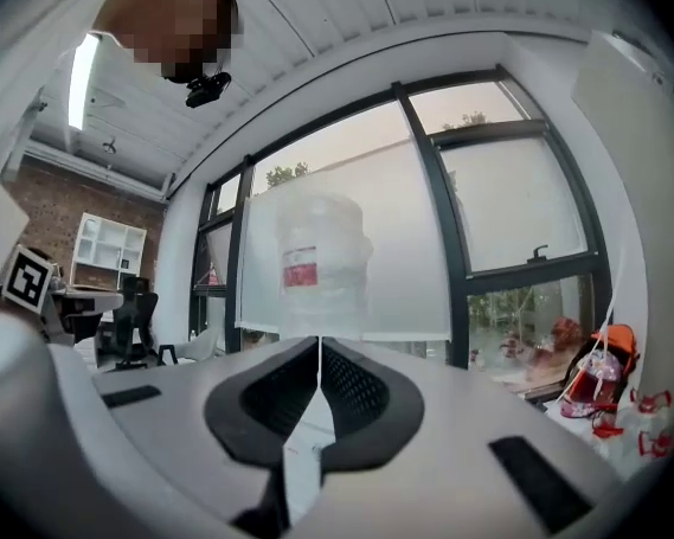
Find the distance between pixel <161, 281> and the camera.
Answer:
1.83 m
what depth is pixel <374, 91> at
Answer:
1.05 m
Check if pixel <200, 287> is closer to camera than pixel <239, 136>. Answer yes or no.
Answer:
No
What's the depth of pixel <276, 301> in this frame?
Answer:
1.32 m
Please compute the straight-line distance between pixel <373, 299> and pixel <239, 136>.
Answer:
2.00 m
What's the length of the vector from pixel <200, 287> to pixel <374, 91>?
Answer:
2.65 m
